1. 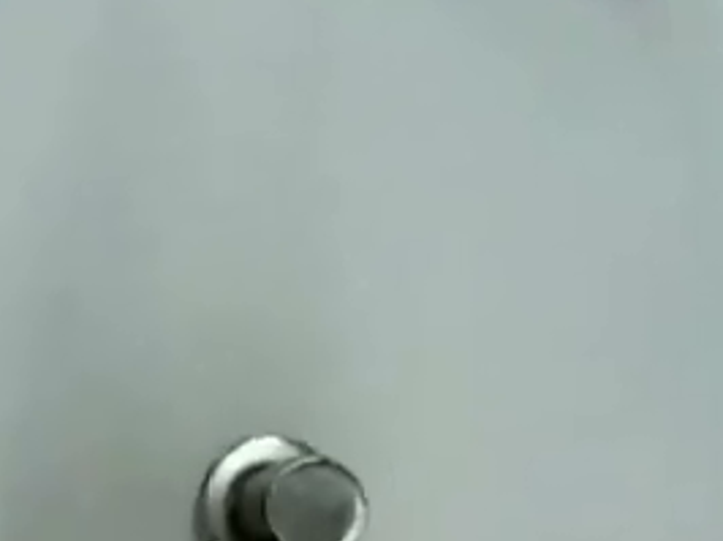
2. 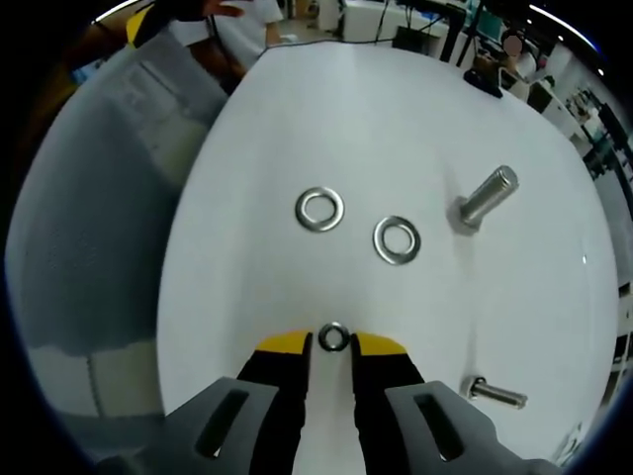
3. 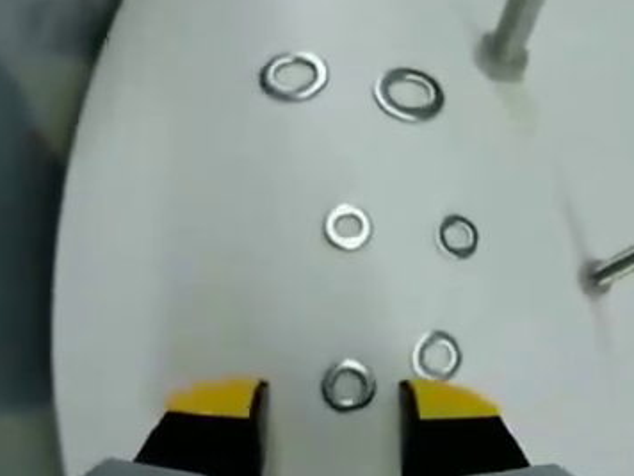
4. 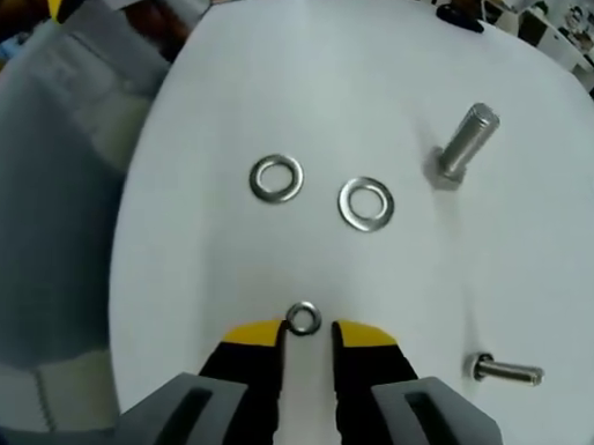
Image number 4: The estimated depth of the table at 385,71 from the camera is 8 in.
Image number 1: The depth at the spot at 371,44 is 9 in.
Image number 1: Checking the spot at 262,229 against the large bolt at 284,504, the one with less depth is the large bolt at 284,504.
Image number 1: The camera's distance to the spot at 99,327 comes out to 6 in.
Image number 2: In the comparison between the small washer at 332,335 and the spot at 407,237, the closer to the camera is the small washer at 332,335.
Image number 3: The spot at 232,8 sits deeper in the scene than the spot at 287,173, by 2 in.
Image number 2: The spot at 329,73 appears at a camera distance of 9 in.
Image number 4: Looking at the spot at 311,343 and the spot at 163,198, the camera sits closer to the spot at 311,343.
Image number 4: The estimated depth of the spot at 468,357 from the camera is 4 in.
